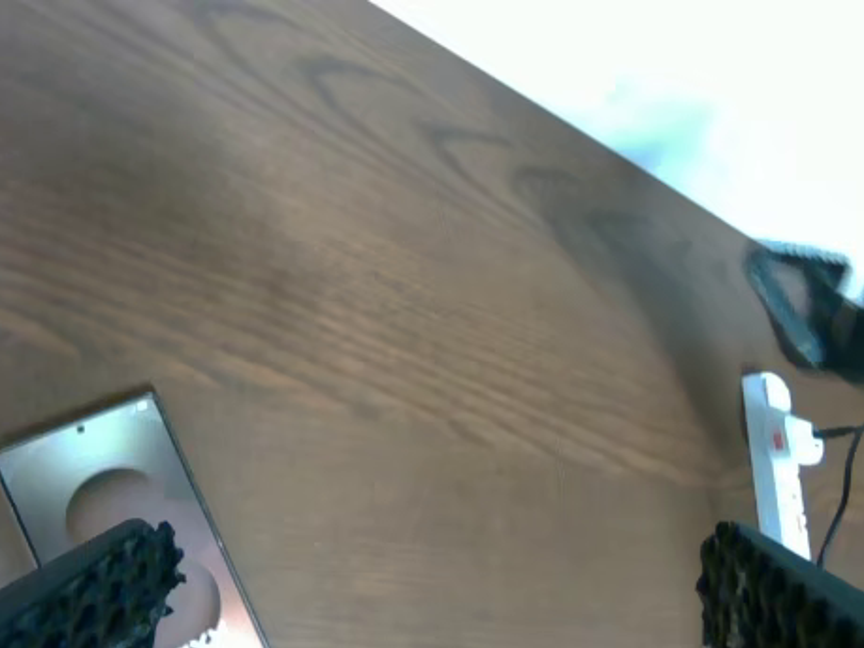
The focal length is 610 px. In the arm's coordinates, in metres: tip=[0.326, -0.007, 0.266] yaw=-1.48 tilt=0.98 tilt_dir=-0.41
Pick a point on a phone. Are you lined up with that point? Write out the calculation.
Phone: pixel (93, 473)
Where the gripper would land, going straight down: (116, 563)
Gap right in the image ≈ -0.019 m
Gap up in the image ≈ 0.042 m
Image right, in the arm's axes = (cos(yaw), sin(yaw)) = (cos(-1.48), sin(-1.48)) = (0.091, -0.996)
Image up, in the arm's axes = (-sin(yaw), cos(yaw)) = (0.996, 0.091)
Move = gap right × image right + gap up × image up = -0.019 × (0.091, -0.996) + 0.042 × (0.996, 0.091) = (0.040, 0.023) m
Goal = tip + move = (0.326, -0.007) + (0.040, 0.023) = (0.366, 0.016) m
Distance to move = √(0.040² + 0.023²) = 0.046 m
Lined up (within 0.02 m)? 0.046 ≥ 0.02, so no
